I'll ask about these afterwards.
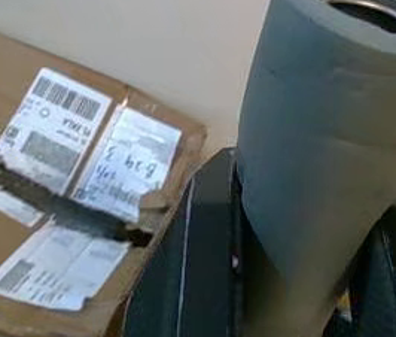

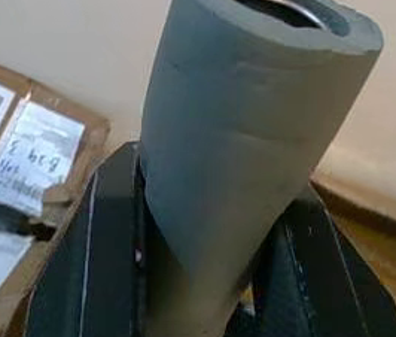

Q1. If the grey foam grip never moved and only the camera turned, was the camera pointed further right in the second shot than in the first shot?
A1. yes

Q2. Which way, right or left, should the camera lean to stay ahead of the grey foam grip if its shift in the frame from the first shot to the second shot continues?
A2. left

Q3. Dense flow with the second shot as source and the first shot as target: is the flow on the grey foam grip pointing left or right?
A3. right

